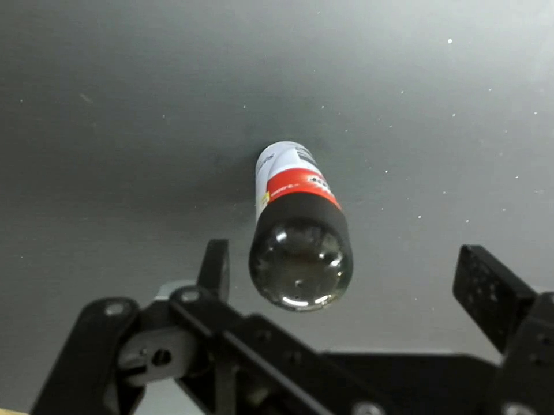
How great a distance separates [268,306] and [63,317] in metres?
0.20

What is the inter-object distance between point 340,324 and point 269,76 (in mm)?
255

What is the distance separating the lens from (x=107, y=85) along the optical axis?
0.34 meters

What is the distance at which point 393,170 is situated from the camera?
0.38 metres

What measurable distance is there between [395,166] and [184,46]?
0.670 ft

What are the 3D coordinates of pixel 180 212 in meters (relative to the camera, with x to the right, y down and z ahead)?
(-0.088, 0.005, 0.383)

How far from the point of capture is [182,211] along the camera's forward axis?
0.38 meters

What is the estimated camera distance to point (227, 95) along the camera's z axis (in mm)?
348

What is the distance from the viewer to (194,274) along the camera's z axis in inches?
16.00

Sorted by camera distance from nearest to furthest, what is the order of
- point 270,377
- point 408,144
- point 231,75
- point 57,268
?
1. point 270,377
2. point 231,75
3. point 408,144
4. point 57,268

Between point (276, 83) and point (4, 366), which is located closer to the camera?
point (276, 83)

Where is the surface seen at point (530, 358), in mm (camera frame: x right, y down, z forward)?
(51, 31, 87)

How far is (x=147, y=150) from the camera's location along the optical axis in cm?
36.1

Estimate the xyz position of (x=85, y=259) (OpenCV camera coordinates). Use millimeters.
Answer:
(-181, 49, 395)

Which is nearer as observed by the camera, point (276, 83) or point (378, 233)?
point (276, 83)

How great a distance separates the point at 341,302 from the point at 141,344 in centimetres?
34.0

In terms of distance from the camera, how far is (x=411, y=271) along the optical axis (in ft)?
1.37

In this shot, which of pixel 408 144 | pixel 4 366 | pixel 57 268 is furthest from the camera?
pixel 4 366

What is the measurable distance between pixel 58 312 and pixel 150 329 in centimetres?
36.4

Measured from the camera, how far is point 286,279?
201 millimetres

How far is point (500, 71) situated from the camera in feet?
1.16

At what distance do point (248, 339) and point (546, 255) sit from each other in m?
0.43
